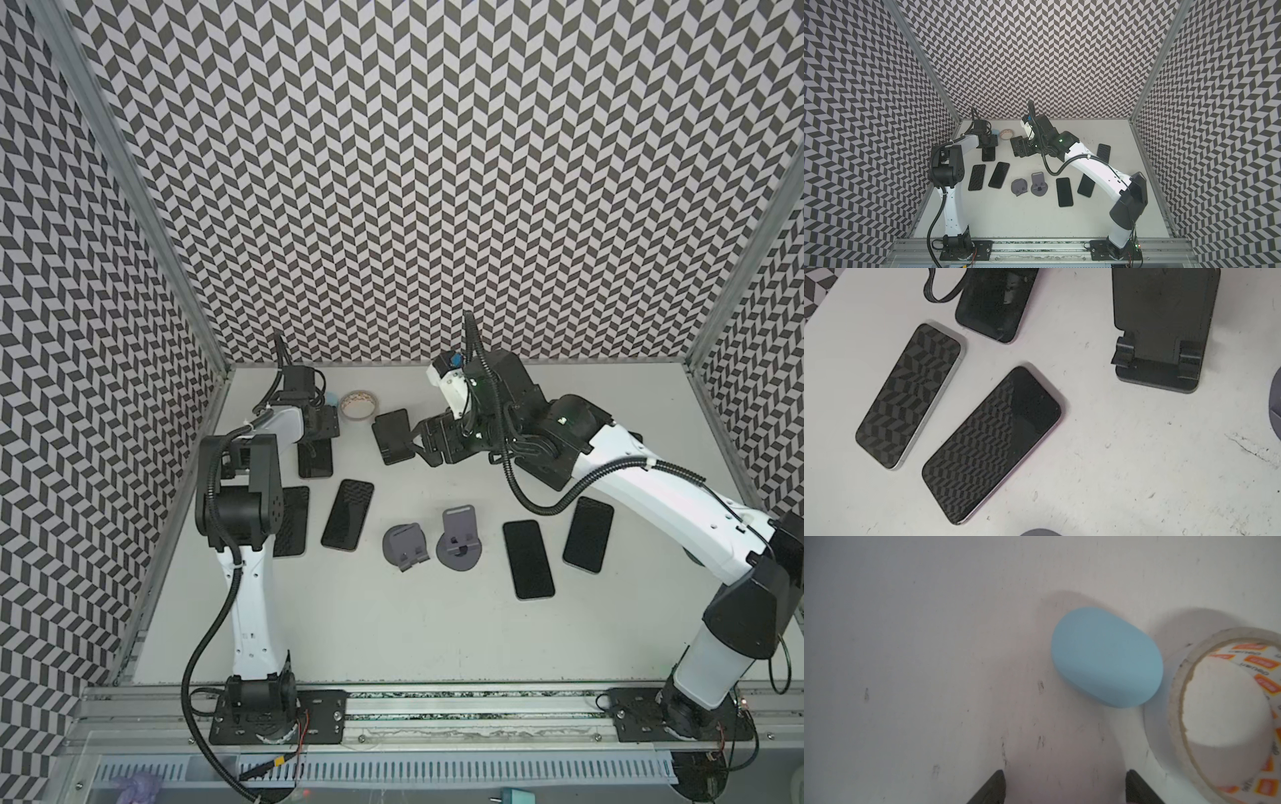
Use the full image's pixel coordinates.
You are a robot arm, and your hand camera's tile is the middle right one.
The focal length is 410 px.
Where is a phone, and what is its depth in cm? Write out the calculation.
Pixel: (993, 299)
Opposite edges: (966, 286), (1026, 306)
Apparent size = √((1026 − 966)² + (306 − 286)²) = 63 px
Real size ≈ 6.8 cm
Distance from the camera = focal length × real size / apparent size = 410 × 6.8 / 63 = 44.3 cm
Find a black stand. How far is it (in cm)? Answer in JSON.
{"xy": [1164, 316], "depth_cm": 31.1}
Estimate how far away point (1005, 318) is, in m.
0.423
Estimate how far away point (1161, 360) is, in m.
0.343
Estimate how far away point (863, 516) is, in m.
0.427
